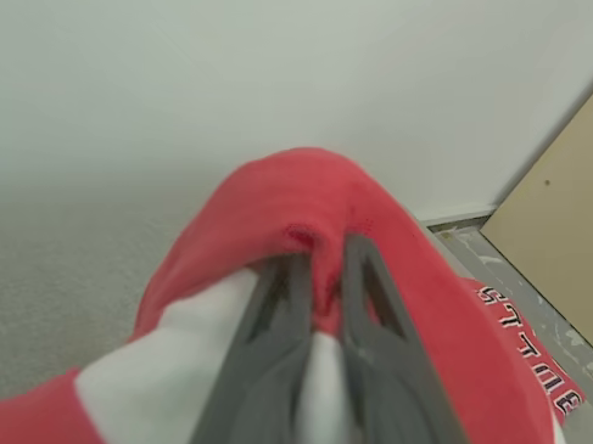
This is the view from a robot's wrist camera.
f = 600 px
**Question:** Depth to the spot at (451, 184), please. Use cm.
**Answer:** Close to 120.8 centimetres.

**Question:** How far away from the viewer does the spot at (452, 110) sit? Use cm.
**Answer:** About 100.4 centimetres.

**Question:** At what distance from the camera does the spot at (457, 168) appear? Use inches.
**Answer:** Roughly 46.2 inches.

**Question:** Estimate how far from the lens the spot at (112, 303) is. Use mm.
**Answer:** Estimated at 414 millimetres.

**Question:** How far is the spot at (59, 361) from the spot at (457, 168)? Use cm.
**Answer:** roughly 96.4 centimetres

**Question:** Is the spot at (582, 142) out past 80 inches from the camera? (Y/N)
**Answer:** N

